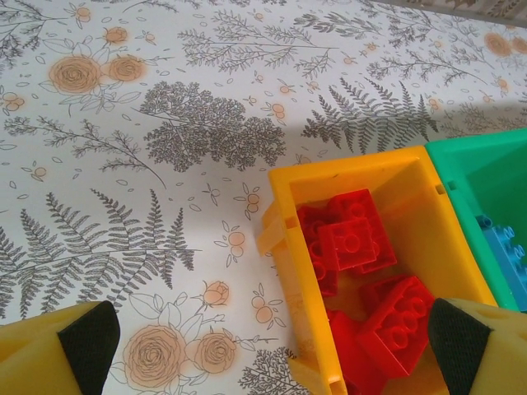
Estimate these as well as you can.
1. Should a planner that only sees the right half of the picture be able to grasp the red studded plastic brick @ (392, 336)?
yes
2. A vertical line sweeps across the photo from right to left. Which does it reach last, the blue studded plastic brick @ (498, 236) or the red studded plastic brick @ (392, 336)?
the red studded plastic brick
3. If detections are sorted by top-left-origin y in ascending order, which comes first, the red studded plastic brick @ (392, 336) or the blue studded plastic brick @ (498, 236)?
the blue studded plastic brick
